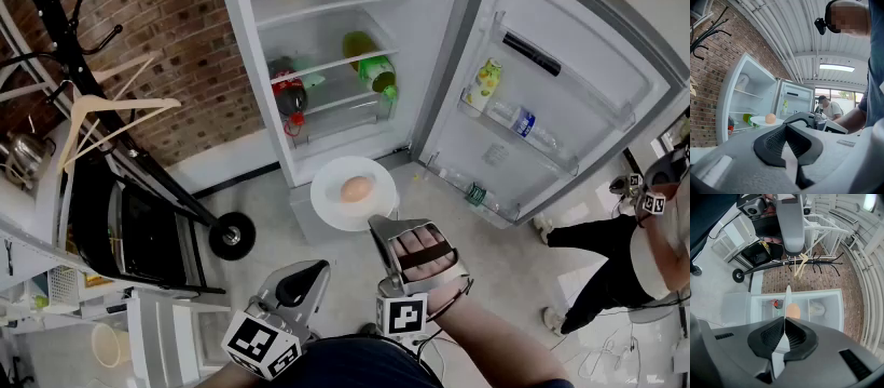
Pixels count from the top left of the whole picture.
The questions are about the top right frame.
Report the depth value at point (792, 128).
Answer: It's about 0.09 m away.
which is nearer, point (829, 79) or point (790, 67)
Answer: Point (790, 67), I think.
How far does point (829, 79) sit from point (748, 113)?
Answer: ~3.83 m
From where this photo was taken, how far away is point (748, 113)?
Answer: It's roughly 0.53 m from the lens.
